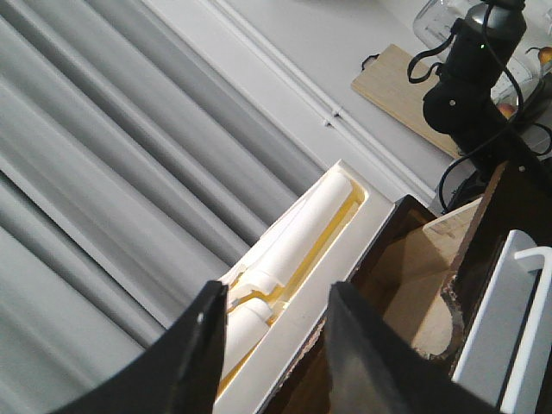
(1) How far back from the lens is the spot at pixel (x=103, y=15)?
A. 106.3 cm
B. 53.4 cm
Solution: A
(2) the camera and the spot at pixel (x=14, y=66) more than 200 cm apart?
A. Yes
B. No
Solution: B
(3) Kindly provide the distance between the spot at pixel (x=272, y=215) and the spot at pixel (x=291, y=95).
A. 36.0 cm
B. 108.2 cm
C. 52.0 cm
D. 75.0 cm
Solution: A
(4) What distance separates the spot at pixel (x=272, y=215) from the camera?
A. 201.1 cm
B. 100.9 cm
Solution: B
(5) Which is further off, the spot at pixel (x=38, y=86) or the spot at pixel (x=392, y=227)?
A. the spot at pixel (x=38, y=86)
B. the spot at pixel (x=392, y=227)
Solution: A
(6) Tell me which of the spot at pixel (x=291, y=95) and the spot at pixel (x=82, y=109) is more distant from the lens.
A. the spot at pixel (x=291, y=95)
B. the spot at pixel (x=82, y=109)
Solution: A
